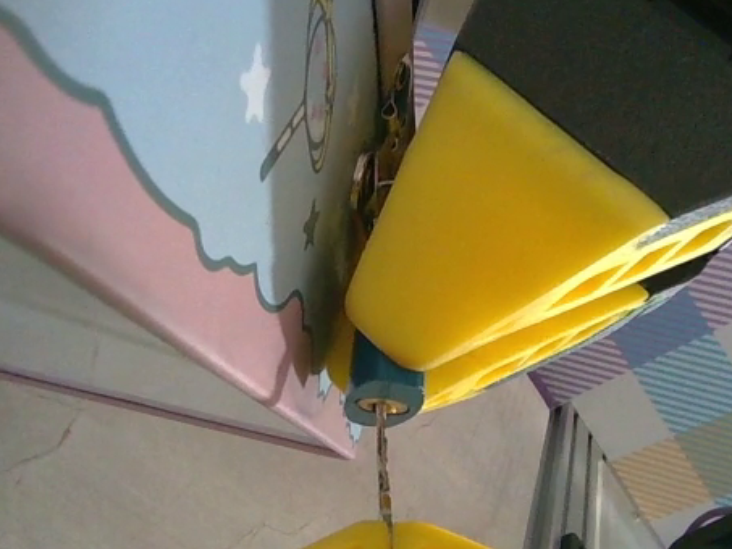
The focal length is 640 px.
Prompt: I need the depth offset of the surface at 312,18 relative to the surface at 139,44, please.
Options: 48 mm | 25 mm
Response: 25 mm

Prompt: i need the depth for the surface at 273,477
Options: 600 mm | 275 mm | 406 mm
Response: 275 mm

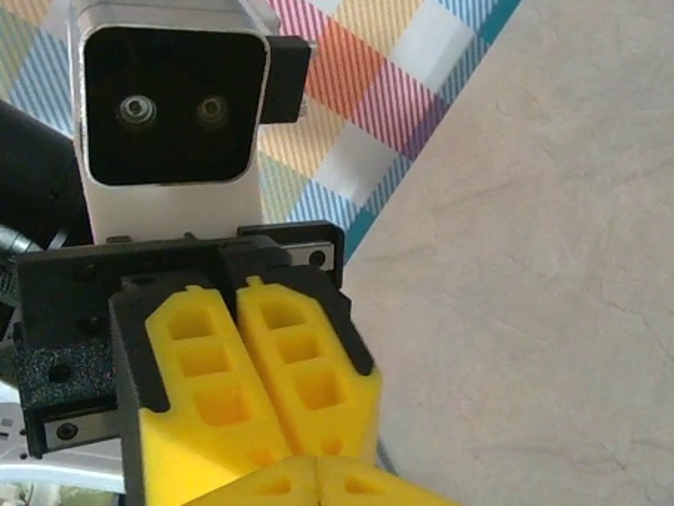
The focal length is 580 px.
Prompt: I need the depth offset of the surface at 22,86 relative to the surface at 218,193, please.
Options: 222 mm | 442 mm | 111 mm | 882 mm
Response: 442 mm

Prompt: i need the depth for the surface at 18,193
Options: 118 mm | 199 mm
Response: 199 mm

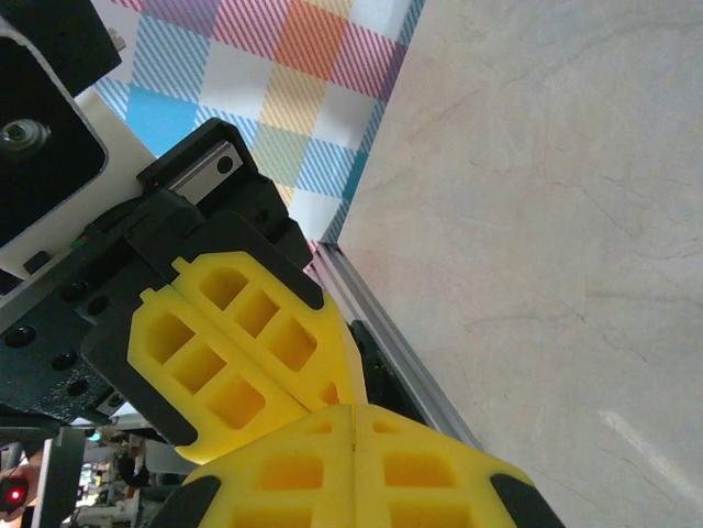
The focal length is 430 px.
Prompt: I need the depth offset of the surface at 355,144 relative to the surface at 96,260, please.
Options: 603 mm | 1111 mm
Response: 603 mm

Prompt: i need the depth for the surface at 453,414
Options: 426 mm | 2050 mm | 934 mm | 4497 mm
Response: 426 mm

